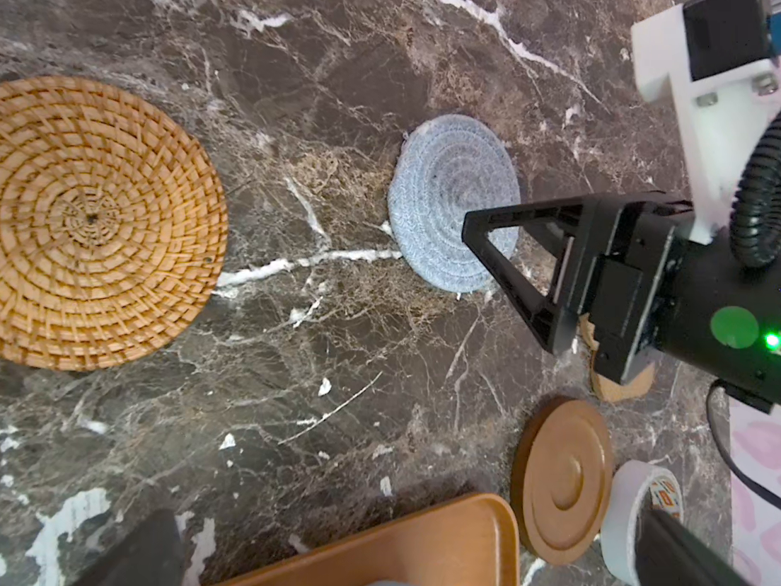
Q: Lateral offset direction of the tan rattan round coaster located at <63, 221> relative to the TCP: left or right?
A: I'm going with left.
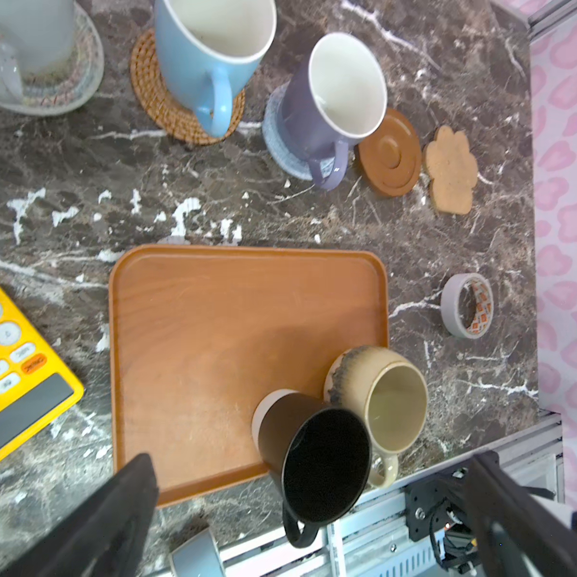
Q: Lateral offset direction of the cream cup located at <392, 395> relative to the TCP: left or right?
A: I'm going with right.
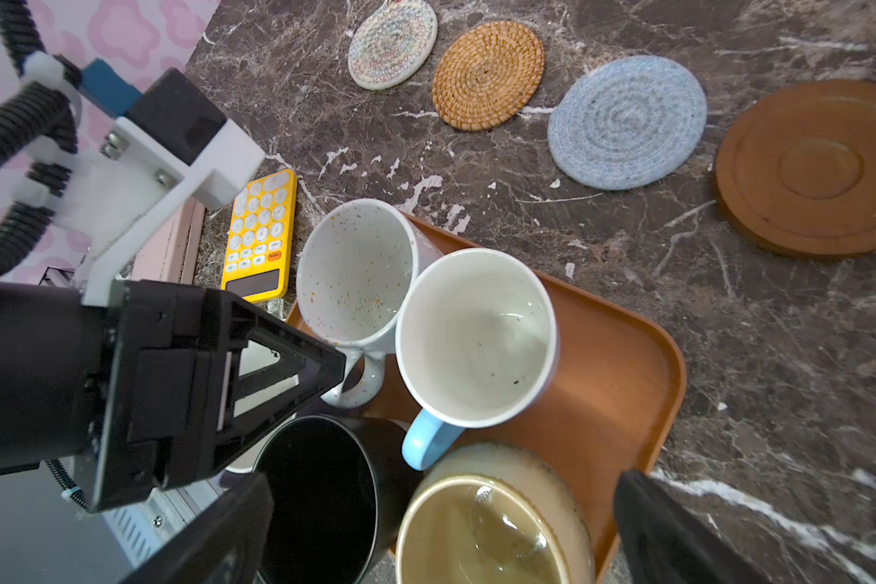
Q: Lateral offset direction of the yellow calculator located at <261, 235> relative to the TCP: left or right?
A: I'm going with left.
